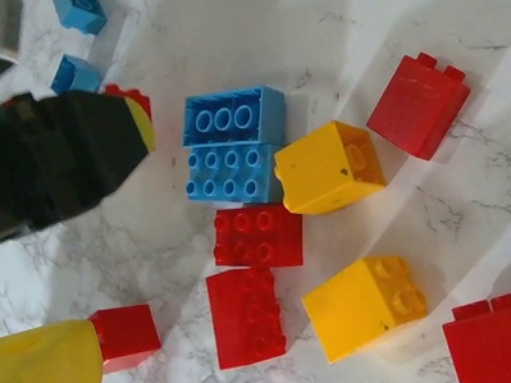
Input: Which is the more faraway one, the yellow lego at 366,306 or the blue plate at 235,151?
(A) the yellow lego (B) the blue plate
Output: B
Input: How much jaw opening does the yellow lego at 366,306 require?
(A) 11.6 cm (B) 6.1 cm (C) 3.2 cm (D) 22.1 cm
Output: C
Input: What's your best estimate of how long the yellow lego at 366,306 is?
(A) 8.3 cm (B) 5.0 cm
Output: B
